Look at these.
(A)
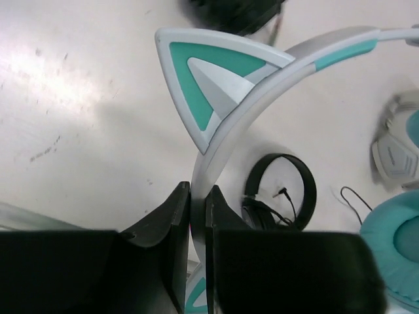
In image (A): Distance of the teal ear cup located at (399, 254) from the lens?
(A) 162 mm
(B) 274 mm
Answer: A
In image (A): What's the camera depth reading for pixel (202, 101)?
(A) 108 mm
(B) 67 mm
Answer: A
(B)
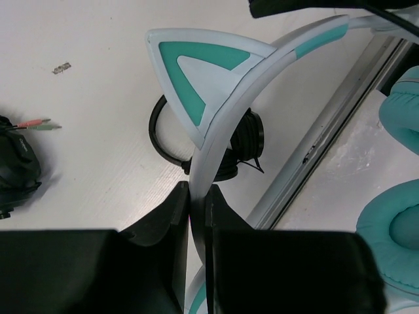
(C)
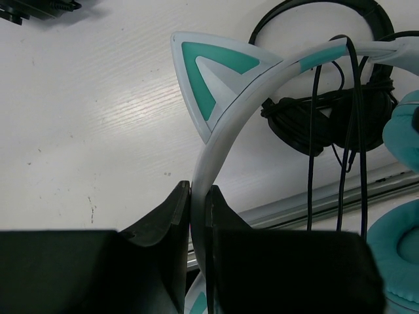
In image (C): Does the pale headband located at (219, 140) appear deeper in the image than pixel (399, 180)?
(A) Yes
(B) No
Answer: B
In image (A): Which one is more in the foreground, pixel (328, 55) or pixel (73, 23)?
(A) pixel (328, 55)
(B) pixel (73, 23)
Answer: A
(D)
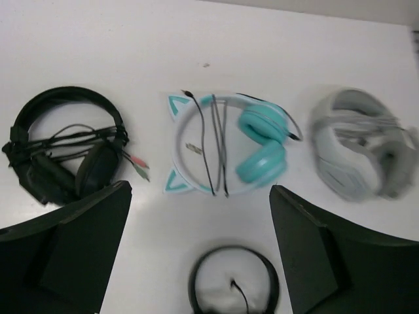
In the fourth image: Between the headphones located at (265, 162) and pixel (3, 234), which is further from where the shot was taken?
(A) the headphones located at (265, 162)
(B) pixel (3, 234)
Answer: A
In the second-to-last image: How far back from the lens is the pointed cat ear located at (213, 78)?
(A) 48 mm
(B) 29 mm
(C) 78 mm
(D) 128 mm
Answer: D
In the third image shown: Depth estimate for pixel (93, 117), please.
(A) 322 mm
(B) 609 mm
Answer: A
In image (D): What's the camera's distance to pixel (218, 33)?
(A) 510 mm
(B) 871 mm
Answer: A
